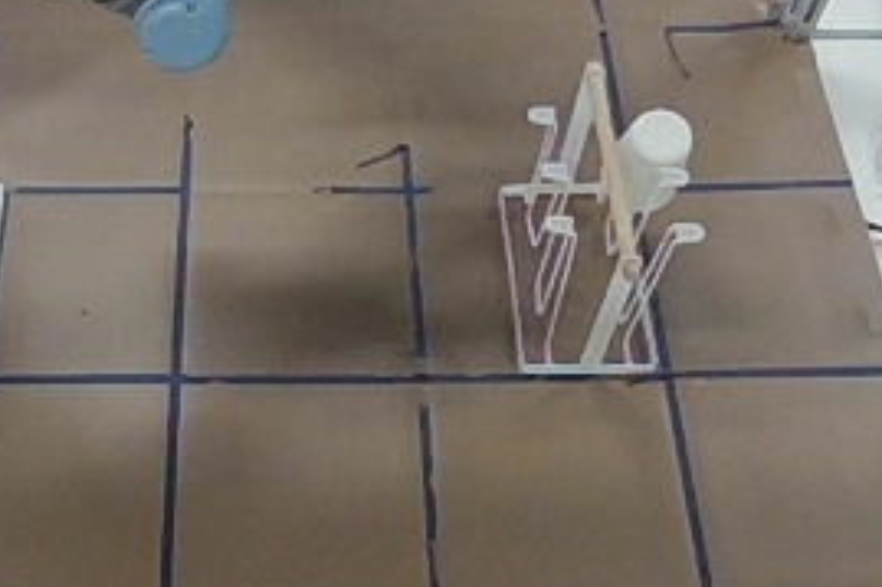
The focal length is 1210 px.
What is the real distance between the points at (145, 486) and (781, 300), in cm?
66.3
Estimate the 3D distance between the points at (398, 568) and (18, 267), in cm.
50.7
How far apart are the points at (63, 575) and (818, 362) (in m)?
0.75
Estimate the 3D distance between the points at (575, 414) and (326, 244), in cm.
31.4
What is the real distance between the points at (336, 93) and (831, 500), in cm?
67.8
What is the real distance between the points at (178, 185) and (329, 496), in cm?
40.8
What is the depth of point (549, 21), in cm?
141.8
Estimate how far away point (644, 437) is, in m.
1.14
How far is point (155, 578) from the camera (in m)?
1.08
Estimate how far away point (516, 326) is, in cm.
120.1
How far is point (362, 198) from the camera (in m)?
1.29
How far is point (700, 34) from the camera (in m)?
1.40
